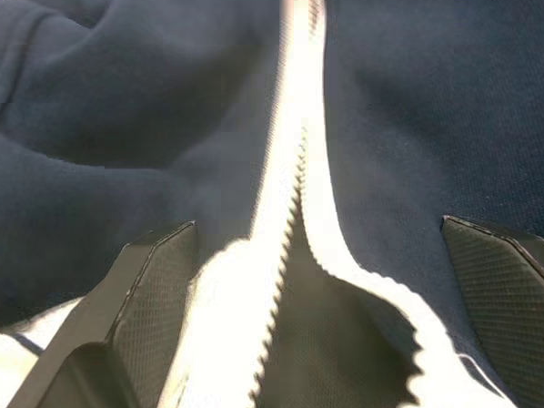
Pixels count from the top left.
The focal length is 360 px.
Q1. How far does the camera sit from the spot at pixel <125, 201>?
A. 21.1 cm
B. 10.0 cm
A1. B

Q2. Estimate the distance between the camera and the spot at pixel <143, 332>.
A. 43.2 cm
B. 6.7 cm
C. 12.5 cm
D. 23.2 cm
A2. B

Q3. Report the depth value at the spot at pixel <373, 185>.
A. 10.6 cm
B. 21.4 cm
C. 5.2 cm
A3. A

